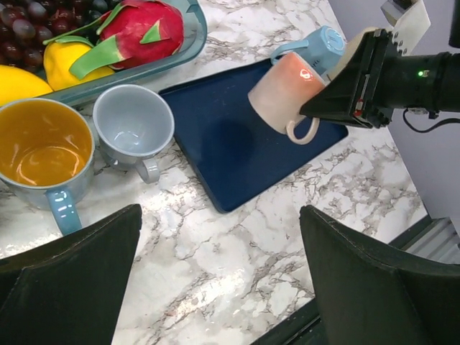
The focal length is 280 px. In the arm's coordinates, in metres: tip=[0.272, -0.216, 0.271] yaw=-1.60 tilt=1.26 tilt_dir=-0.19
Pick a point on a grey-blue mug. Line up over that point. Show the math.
Grey-blue mug: pixel (132, 129)
Going straight down, the gripper lands at: (139, 251)
Error right in the picture ≈ -0.030 m
Error up in the picture ≈ 0.151 m
Picture right, in the arm's axes = (cos(yaw), sin(yaw)) = (cos(-1.60), sin(-1.60)) = (-0.029, -1.000)
Picture up, in the arm's axes = (-sin(yaw), cos(yaw)) = (1.000, -0.029)
Move = error right × picture right + error up × picture up = -0.030 × (-0.029, -1.000) + 0.151 × (1.000, -0.029) = (0.152, 0.026) m
Goal = tip + move = (0.272, -0.216) + (0.152, 0.026) = (0.424, -0.190) m
Length of the move = √(0.152² + 0.026²) = 0.154 m
Lined up before the move (within 0.02 m)? 0.154 ≥ 0.02, so no
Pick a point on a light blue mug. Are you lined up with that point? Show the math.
Light blue mug: pixel (323, 43)
Going straight down, the gripper lands at: (139, 251)
Error right in the picture ≈ 0.251 m
Error up in the picture ≈ 0.349 m
Picture right, in the arm's axes = (cos(yaw), sin(yaw)) = (cos(-1.60), sin(-1.60)) = (-0.029, -1.000)
Picture up, in the arm's axes = (-sin(yaw), cos(yaw)) = (1.000, -0.029)
Move = error right × picture right + error up × picture up = 0.251 × (-0.029, -1.000) + 0.349 × (1.000, -0.029) = (0.342, -0.261) m
Goal = tip + move = (0.272, -0.216) + (0.342, -0.261) = (0.614, -0.477) m
Length of the move = √(0.342² + (-0.261)²) = 0.430 m
Lined up (within 0.02 m)? 0.430 ≥ 0.02, so no
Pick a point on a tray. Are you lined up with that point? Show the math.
Tray: pixel (215, 143)
Going straight down, the gripper lands at: (139, 251)
Error right in the picture ≈ 0.101 m
Error up in the picture ≈ 0.173 m
Picture right, in the arm's axes = (cos(yaw), sin(yaw)) = (cos(-1.60), sin(-1.60)) = (-0.029, -1.000)
Picture up, in the arm's axes = (-sin(yaw), cos(yaw)) = (1.000, -0.029)
Move = error right × picture right + error up × picture up = 0.101 × (-0.029, -1.000) + 0.173 × (1.000, -0.029) = (0.170, -0.106) m
Goal = tip + move = (0.272, -0.216) + (0.170, -0.106) = (0.442, -0.322) m
Length of the move = √(0.170² + (-0.106)²) = 0.200 m
Lined up (within 0.02 m)? 0.200 ≥ 0.02, so no
